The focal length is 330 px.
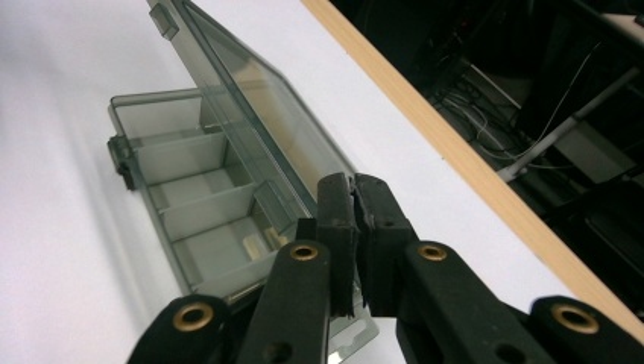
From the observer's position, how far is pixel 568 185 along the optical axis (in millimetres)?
1711

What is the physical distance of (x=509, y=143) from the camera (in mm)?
1769

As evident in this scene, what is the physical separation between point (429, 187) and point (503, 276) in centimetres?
10.6

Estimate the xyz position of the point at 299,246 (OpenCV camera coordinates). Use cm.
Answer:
(-0.5, 1.4, 7.3)

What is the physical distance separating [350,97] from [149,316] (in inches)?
11.85

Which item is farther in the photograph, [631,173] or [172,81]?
[631,173]

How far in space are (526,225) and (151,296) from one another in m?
0.40

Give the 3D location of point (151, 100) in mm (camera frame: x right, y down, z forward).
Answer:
(-122, -58, 236)

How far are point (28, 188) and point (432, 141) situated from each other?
403 millimetres

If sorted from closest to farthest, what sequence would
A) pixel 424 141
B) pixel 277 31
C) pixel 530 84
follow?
pixel 424 141, pixel 277 31, pixel 530 84

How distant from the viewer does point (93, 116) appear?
256 mm

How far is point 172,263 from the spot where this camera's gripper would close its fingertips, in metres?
0.13

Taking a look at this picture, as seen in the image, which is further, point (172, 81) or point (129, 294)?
point (172, 81)

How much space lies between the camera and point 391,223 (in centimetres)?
7.9

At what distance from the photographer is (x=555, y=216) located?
3.141 ft

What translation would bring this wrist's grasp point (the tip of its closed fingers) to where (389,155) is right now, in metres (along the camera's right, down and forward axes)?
(0.064, -0.034, 0.239)

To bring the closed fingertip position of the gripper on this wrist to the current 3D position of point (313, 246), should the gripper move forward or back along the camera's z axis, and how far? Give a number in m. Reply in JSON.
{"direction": "back", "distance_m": 0.040}

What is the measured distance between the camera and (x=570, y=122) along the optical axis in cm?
131.0

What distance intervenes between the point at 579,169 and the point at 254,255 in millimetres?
1596

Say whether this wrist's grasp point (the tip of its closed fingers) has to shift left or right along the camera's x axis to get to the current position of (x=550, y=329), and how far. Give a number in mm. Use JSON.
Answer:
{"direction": "right", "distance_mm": 28}

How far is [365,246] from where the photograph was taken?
0.08 metres

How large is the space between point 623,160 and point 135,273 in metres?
1.64

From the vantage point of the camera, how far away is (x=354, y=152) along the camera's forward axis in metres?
0.34

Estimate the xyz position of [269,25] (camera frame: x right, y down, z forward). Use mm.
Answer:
(-68, -205, 432)

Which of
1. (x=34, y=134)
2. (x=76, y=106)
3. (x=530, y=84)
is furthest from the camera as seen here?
(x=530, y=84)

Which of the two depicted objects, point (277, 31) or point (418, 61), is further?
point (418, 61)

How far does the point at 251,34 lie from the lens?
40.4cm
